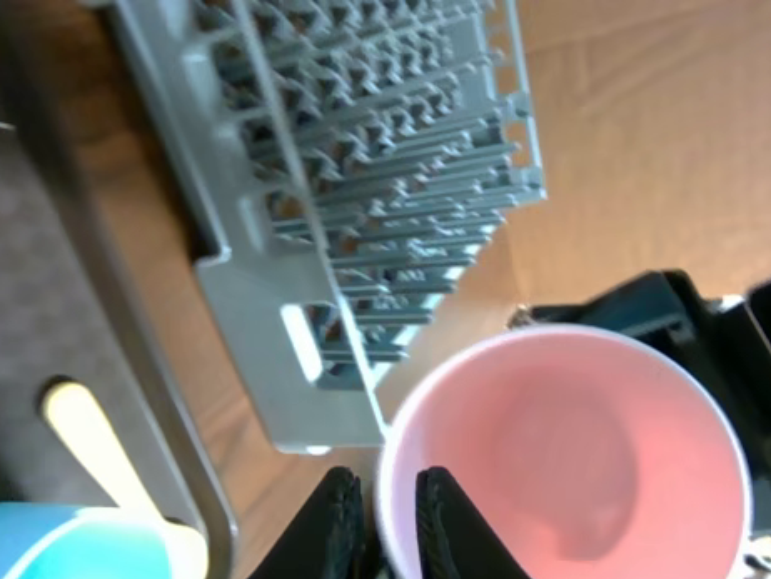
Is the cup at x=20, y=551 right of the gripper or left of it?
left
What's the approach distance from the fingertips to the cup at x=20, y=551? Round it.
6cm
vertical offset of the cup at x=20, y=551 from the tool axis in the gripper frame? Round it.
down: 9cm
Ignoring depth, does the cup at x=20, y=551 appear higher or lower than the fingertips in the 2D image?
lower
